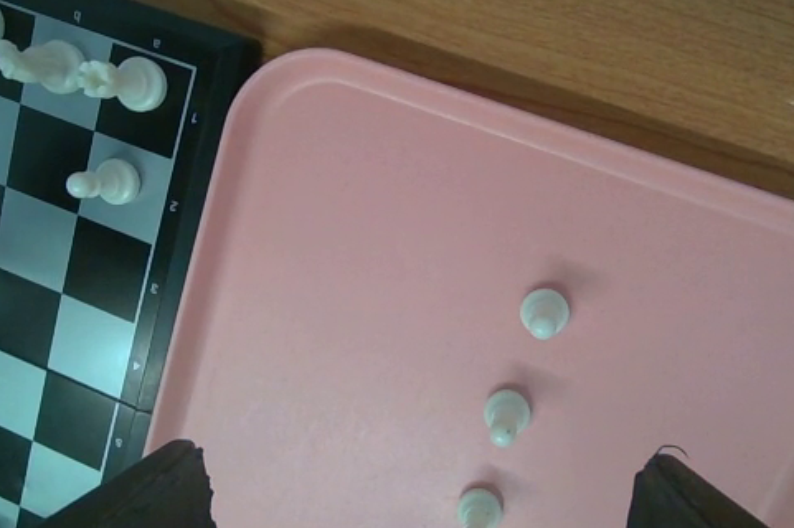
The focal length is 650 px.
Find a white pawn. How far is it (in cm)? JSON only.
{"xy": [114, 182], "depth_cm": 22.1}
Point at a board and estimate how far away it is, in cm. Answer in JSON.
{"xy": [27, 377], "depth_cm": 25.1}
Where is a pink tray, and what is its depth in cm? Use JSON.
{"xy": [390, 208], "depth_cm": 22.3}
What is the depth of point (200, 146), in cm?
22.1
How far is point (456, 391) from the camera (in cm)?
22.9
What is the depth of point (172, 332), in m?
0.24
